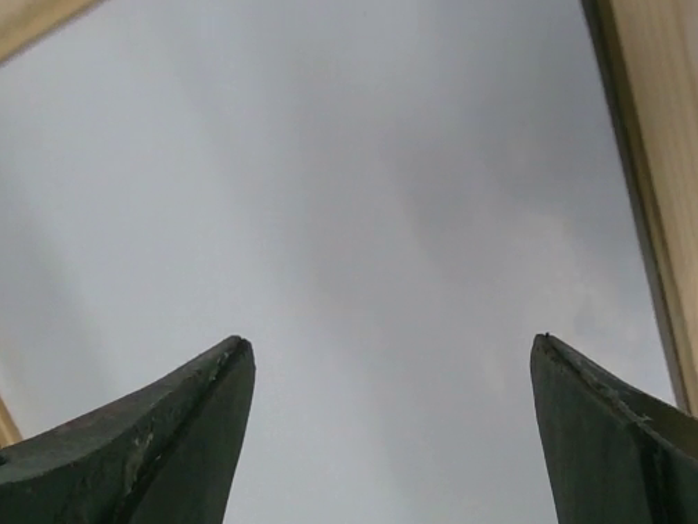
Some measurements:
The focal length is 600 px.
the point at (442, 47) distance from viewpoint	7.5 inches.
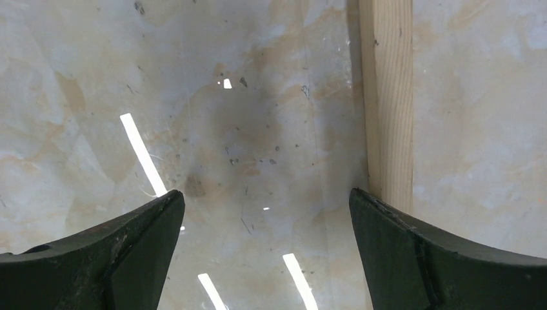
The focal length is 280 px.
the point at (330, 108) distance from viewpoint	5.4 inches.
